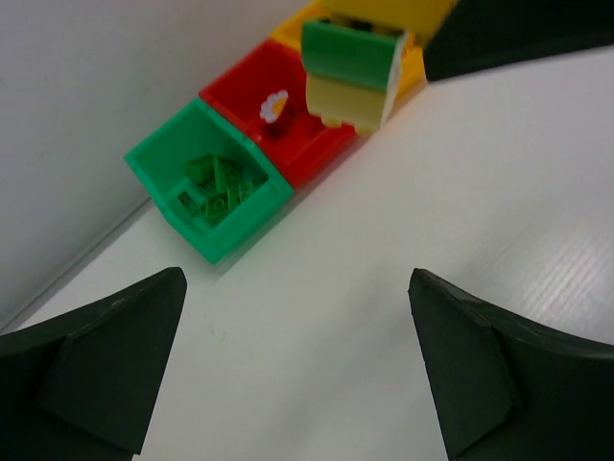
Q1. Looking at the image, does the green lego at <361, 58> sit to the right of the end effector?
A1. Yes.

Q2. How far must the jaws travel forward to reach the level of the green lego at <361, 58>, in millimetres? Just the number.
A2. 43

